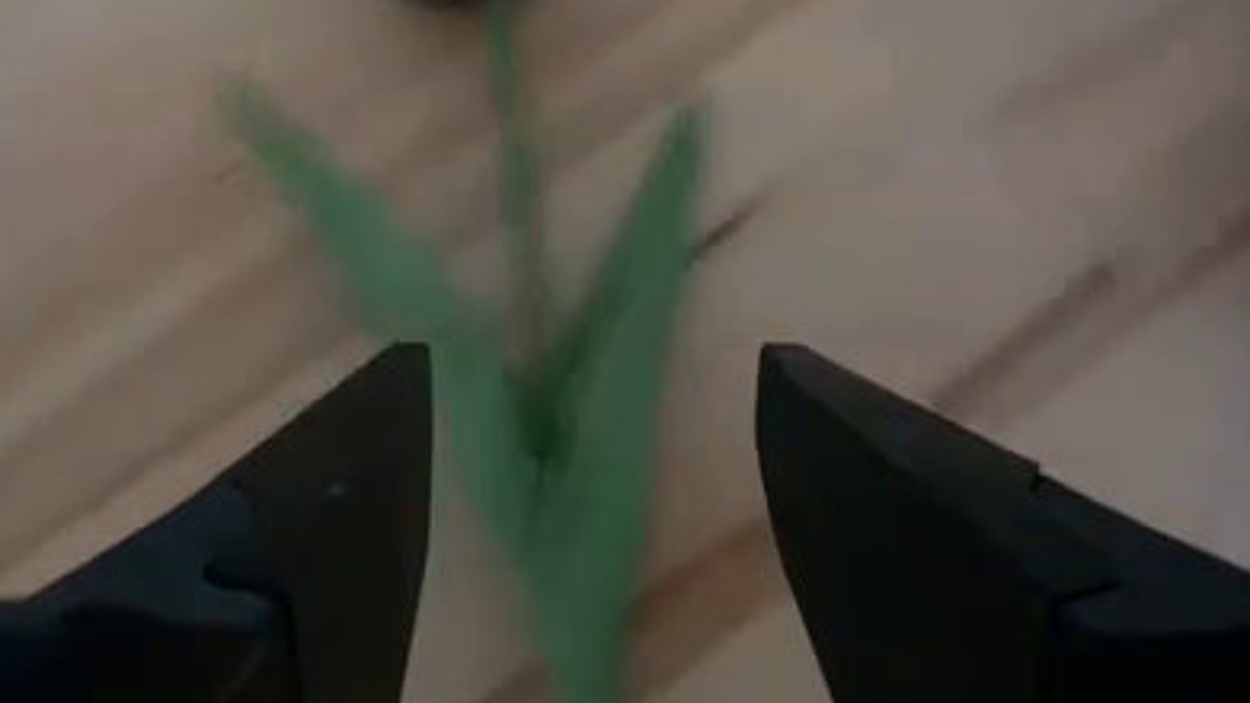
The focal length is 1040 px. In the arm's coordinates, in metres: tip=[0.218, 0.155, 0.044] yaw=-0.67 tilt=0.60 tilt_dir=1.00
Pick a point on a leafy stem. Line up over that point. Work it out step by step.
Leafy stem: pixel (567, 436)
Going straight down, the gripper lands at: (599, 419)
Offset right in the picture ≈ -0.005 m
Offset up in the picture ≈ -0.002 m
Picture right, in the arm's axes = (cos(yaw), sin(yaw)) = (cos(-0.67), sin(-0.67)) = (0.784, -0.621)
Picture up, in the arm's axes = (-sin(yaw), cos(yaw)) = (0.621, 0.784)
Move = offset right * picture right + offset up * picture up = -0.005 * (0.784, -0.621) + (-0.002) * (0.621, 0.784) = (-0.005, 0.002) m
Target = tip + move = (0.218, 0.155) + (-0.005, 0.002) = (0.213, 0.157) m
Length of the move = sqrt((-0.005)^2 + 0.002^2) = 0.005 m
Already lined up (within 0.02 m)? 0.005 < 0.02, so yes
